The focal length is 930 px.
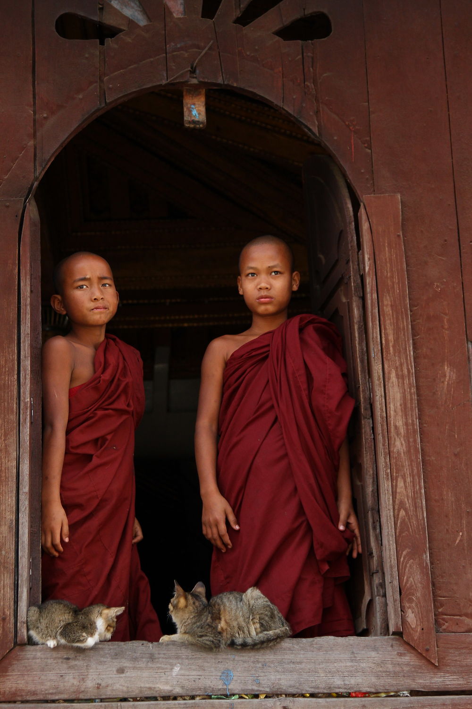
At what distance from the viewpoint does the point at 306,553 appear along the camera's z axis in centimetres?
393

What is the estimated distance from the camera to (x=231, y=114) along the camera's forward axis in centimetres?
640

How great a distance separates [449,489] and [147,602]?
1445 millimetres

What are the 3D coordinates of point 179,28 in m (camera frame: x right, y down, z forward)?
(-0.26, -1.50, 4.30)

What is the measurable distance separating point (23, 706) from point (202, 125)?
2554 millimetres

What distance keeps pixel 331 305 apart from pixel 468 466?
1244mm

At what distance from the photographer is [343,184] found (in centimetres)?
436

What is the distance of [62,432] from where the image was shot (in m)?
4.00

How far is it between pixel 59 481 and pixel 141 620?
749 millimetres

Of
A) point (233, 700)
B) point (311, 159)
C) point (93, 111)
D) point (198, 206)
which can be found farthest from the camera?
point (198, 206)

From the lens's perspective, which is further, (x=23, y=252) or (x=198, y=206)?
(x=198, y=206)

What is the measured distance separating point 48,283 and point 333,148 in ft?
11.8

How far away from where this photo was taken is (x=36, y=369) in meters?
3.87

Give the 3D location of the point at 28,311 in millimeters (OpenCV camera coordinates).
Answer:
(-859, -179, 3859)

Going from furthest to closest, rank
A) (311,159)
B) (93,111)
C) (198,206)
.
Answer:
(198,206) > (311,159) > (93,111)

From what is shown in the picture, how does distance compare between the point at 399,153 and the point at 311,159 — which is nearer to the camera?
the point at 399,153

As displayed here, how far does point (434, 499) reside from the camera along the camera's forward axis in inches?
148

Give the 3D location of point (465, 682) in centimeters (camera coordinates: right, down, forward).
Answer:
(87, 123, 352)

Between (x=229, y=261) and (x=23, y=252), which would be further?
(x=229, y=261)

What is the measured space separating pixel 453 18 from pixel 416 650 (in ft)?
9.35

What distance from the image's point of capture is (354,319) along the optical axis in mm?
4133

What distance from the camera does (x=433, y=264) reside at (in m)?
4.06

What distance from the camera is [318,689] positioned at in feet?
11.3
